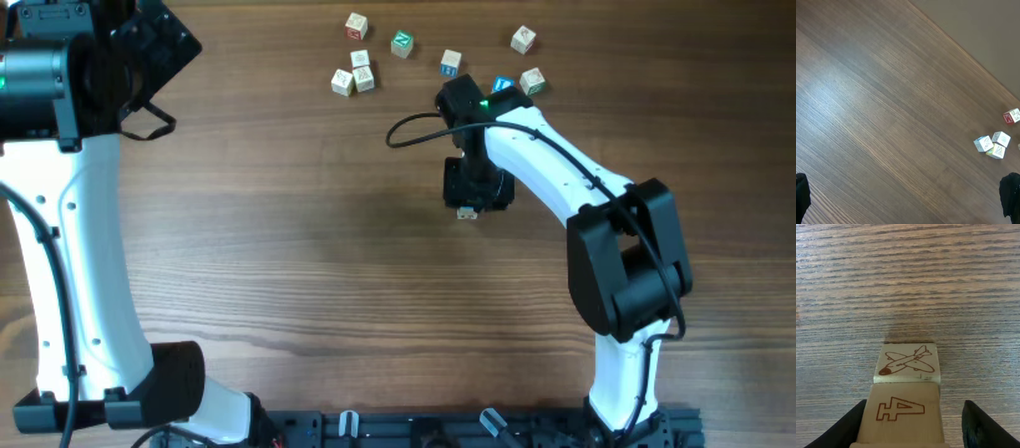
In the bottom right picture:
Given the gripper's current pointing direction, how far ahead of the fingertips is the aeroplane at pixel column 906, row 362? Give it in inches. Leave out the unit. 0.4
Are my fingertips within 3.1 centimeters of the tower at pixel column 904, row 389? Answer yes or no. yes
